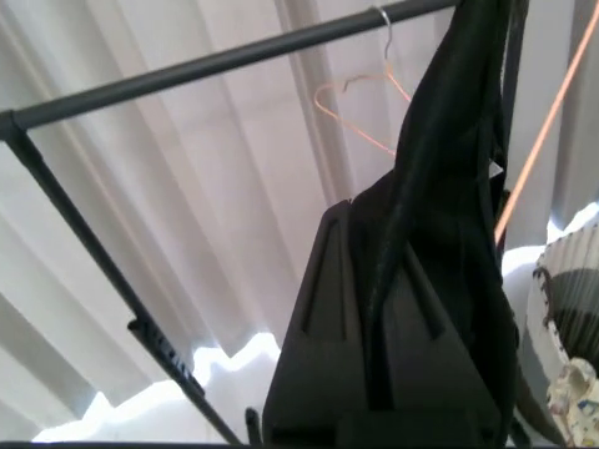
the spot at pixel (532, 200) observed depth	1.4 metres
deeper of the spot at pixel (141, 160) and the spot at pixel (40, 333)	the spot at pixel (40, 333)
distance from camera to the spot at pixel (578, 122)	1.3 metres
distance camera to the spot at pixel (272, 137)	1.1 metres
